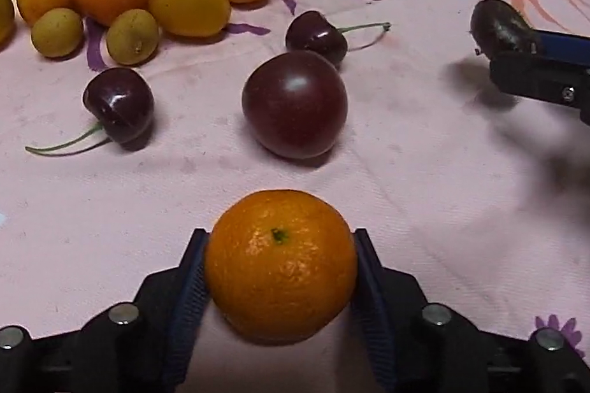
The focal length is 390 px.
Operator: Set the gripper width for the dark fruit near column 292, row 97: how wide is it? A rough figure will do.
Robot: About 4 centimeters, judging by the image.
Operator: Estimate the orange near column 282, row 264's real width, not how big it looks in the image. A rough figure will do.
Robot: roughly 4 centimeters
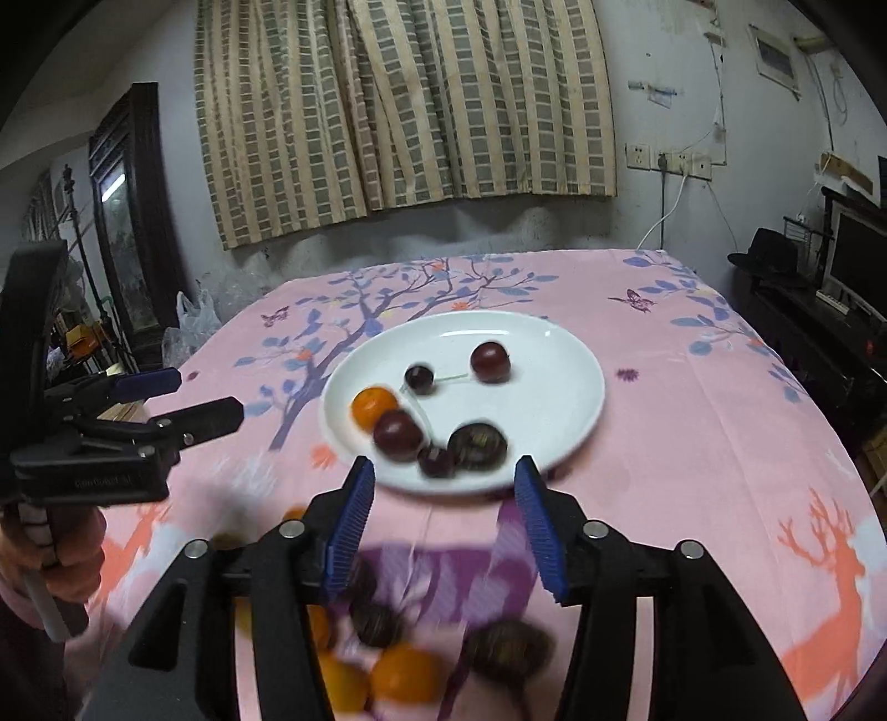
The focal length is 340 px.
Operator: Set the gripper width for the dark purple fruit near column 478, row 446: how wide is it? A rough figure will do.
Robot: About 4 centimeters, judging by the image.
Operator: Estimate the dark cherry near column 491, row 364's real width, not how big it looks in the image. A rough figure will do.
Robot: roughly 4 centimeters
